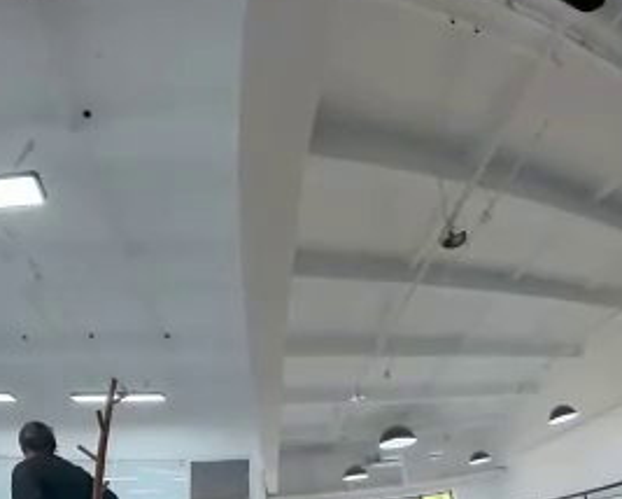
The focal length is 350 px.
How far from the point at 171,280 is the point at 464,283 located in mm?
3432

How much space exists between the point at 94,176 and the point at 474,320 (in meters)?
4.929

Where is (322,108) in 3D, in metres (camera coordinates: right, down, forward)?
(0.061, -1.048, 2.735)

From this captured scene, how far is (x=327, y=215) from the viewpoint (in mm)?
3549

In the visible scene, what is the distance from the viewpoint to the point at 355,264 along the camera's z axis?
4014 mm

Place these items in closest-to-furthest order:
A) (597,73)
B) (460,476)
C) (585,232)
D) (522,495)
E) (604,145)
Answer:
(597,73)
(604,145)
(585,232)
(522,495)
(460,476)

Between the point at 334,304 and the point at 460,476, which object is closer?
the point at 334,304

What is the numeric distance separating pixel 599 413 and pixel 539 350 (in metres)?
1.818

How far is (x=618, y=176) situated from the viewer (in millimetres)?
2883

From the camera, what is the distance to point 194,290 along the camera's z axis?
415.5 cm

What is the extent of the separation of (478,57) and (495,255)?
2.376 metres

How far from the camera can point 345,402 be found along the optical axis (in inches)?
229.11

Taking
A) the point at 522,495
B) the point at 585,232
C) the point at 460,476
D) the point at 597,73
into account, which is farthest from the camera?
the point at 460,476

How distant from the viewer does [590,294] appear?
170.44 inches

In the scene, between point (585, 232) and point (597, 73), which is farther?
point (585, 232)

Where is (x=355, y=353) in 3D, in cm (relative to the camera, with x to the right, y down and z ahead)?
(61.9, 149.2, 499.3)

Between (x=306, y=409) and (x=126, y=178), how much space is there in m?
4.729

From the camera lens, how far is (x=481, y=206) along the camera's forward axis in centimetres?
330.1

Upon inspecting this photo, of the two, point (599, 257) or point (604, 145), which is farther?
point (599, 257)

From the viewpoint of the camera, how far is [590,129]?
102.99 inches

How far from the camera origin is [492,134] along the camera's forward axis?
9.135 ft

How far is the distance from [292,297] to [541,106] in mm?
3268

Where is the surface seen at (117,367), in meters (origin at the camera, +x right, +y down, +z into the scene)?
(-3.094, 1.631, 5.226)
